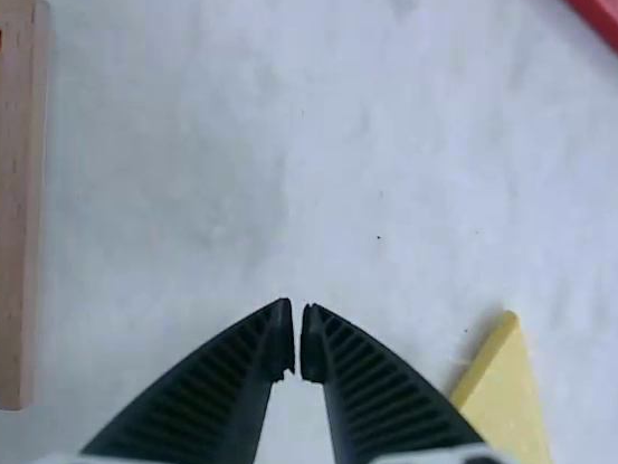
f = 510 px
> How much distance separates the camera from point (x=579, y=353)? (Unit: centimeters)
The camera's distance to point (x=579, y=353) comes out to 17 cm.
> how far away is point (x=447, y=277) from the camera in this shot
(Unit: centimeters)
The camera's distance to point (x=447, y=277) comes out to 16 cm.
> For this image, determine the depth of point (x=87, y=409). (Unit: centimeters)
Point (x=87, y=409) lies at roughly 17 cm from the camera.
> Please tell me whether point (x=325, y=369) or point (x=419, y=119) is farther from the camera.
Between point (x=325, y=369) and point (x=419, y=119), the more distant from the lens is point (x=419, y=119).
